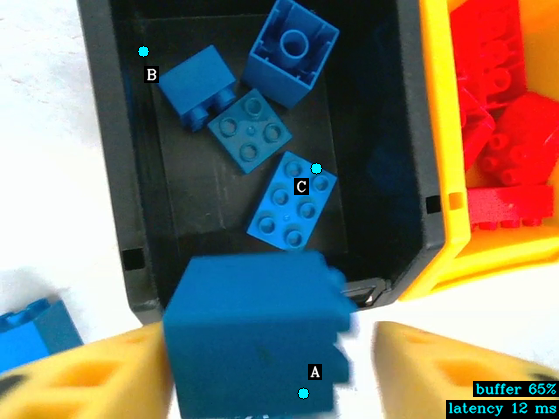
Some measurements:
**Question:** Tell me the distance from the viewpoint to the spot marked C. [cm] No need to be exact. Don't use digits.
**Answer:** Eighteen centimetres

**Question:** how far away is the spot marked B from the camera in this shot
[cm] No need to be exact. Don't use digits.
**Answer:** Eighteen centimetres

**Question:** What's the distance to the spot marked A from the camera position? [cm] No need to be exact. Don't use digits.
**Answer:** Eight centimetres

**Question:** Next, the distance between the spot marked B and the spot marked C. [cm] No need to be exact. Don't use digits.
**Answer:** Eleven centimetres

